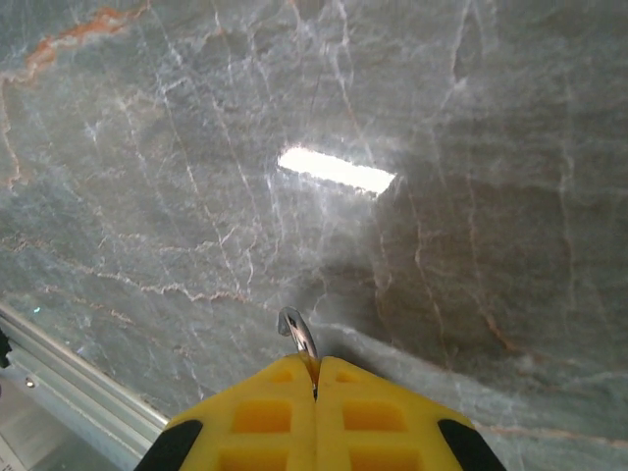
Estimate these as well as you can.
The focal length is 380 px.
Tell me which of the spot at pixel [32, 79] and the spot at pixel [205, 94] is more distant from the lens.
=> The spot at pixel [32, 79]
Tell me which of the spot at pixel [568, 163] and the spot at pixel [148, 140] is more distant from the lens.
=> The spot at pixel [148, 140]
Tell me which of the spot at pixel [228, 104] and the spot at pixel [472, 32] is more distant from the lens.
=> The spot at pixel [228, 104]
